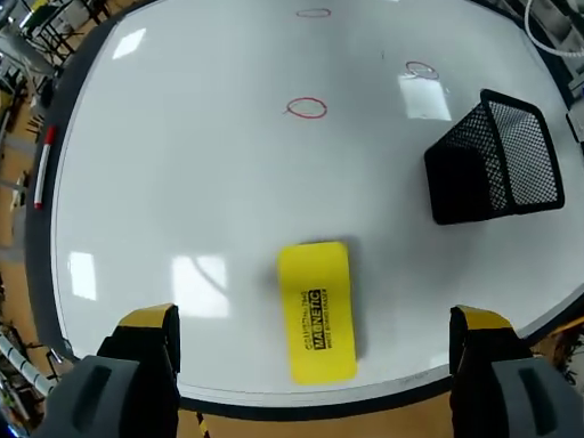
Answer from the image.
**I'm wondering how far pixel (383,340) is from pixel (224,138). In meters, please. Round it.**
0.23 meters

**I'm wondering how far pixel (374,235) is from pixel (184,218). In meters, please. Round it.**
0.16 meters

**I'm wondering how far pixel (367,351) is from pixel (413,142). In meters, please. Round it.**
0.19 meters

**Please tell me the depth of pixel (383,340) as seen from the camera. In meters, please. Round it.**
Depth: 0.18 meters.

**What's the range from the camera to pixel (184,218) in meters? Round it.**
Somewhere near 0.20 meters.

